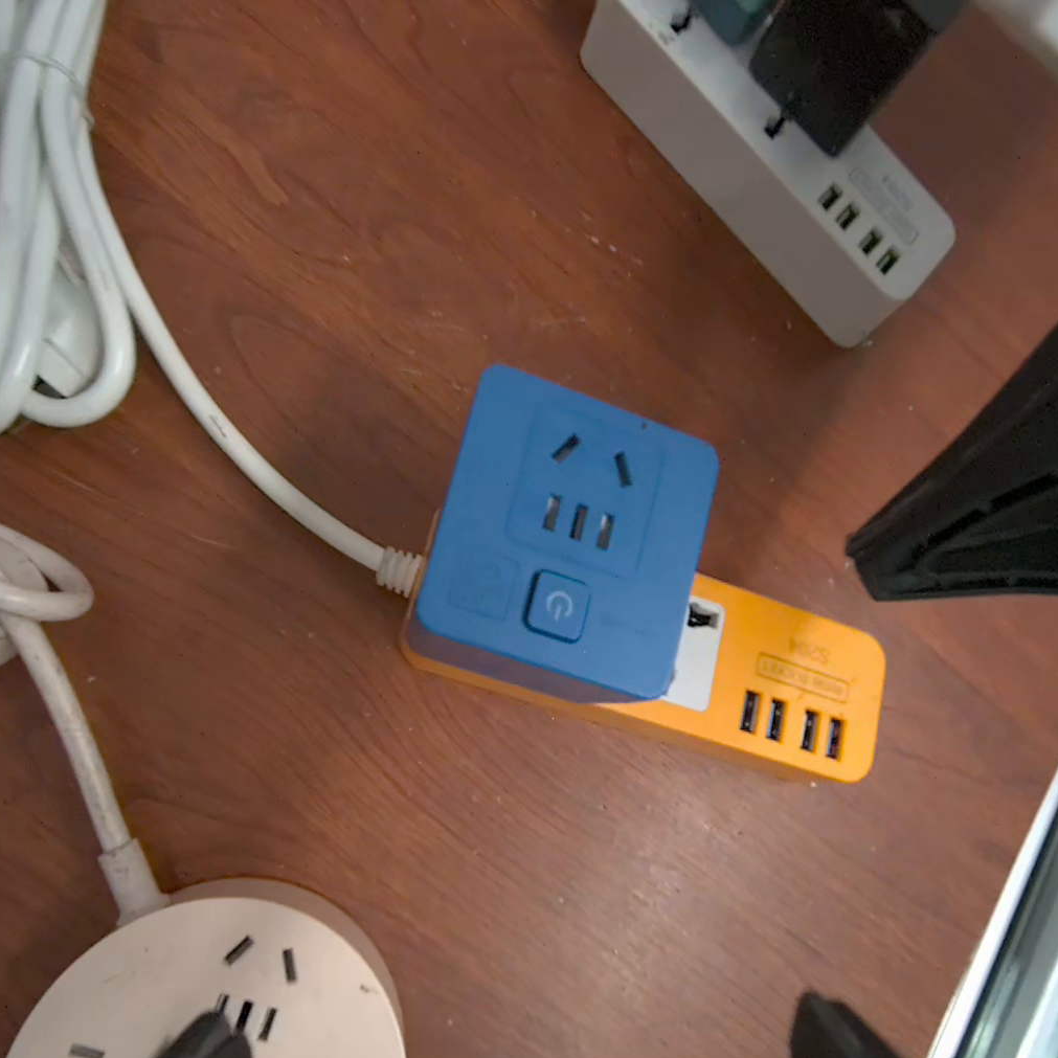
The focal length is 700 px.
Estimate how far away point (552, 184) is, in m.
0.270
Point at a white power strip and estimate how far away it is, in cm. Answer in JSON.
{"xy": [847, 225], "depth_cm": 26.7}
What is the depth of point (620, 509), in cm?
16.0
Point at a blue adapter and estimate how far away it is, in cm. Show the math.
Position in the image: (567, 543)
Edges: (444, 505), (693, 581)
Apparent size = sqrt((693 - 444)^2 + (581 - 505)^2) = 260 px
Real size ≈ 5.8 cm
Depth = focal length * real size / apparent size = 700 * 5.8 / 260 = 15.6 cm
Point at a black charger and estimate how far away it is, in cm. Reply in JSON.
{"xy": [847, 38], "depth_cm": 23.1}
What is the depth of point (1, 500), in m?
0.214
